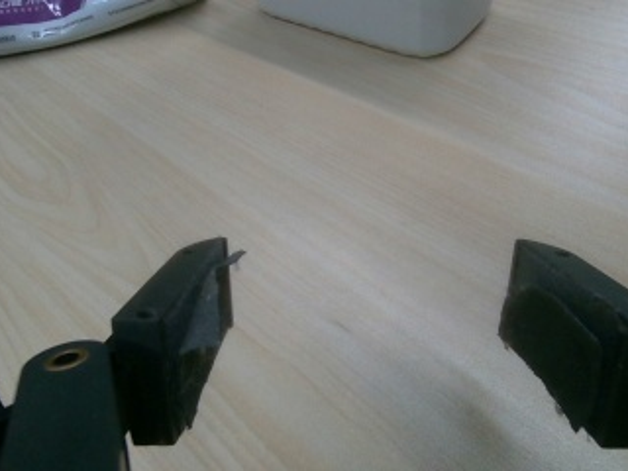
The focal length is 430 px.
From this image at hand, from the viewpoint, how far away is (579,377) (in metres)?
0.072

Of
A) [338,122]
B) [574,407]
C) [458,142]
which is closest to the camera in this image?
[574,407]

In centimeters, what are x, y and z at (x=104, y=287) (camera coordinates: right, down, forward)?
(-8.6, 2.1, 17.8)

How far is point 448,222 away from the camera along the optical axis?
16.5cm

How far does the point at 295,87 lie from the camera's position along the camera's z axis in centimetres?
23.0

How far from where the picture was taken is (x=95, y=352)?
0.066 m

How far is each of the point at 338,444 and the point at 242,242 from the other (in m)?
0.086

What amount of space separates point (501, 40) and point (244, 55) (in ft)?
0.476

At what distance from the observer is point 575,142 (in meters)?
0.175

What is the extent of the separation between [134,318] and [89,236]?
151 mm

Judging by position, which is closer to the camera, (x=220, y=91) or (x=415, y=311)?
(x=415, y=311)

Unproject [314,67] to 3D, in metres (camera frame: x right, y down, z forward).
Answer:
(0.001, -0.093, 0.237)

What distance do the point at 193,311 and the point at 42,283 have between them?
0.477ft

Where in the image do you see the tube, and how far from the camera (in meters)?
(22, 24), 0.290 meters

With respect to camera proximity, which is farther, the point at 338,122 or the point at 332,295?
the point at 338,122

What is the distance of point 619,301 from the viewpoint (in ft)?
0.222

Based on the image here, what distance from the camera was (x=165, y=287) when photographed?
0.075 metres

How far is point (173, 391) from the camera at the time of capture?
69mm
